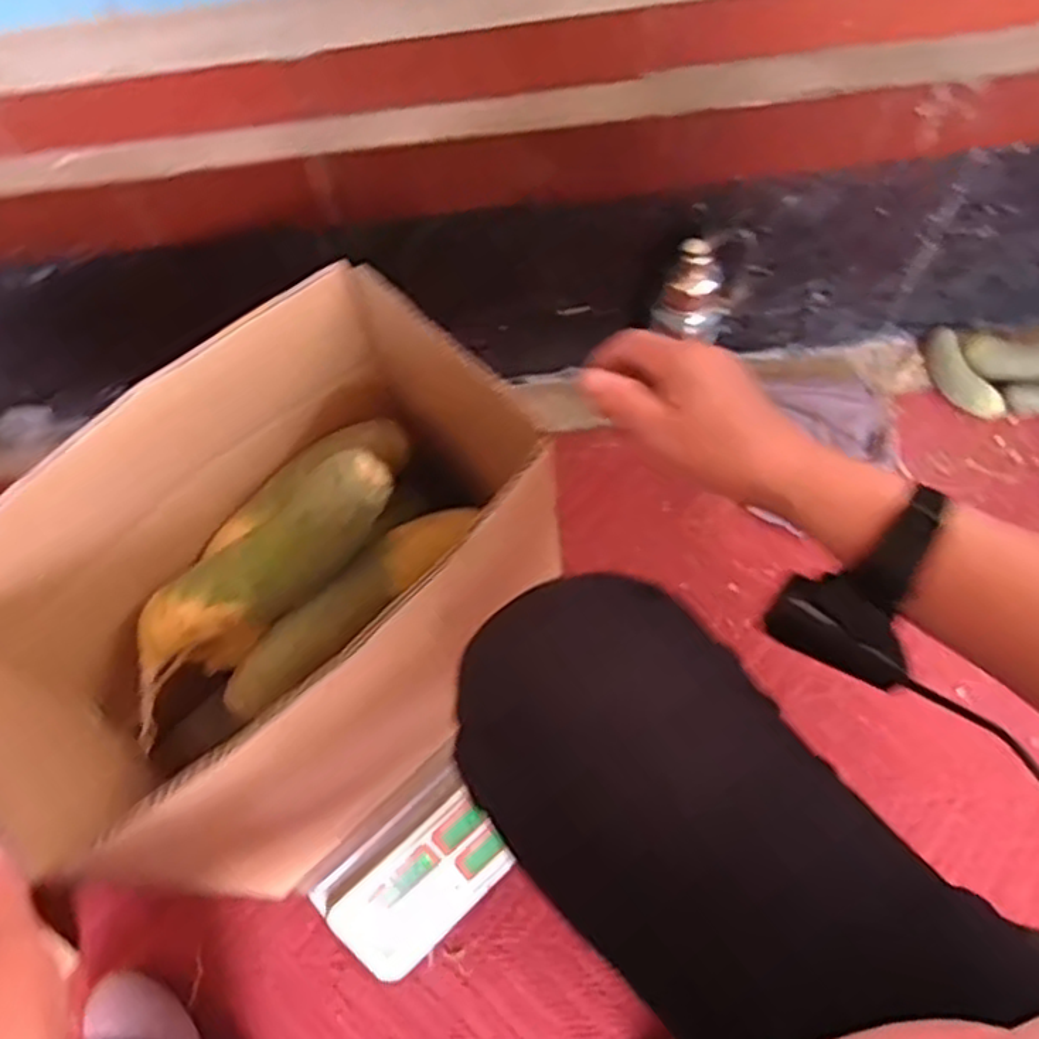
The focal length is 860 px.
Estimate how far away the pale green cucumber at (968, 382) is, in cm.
102.0
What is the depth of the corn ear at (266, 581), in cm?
59.3
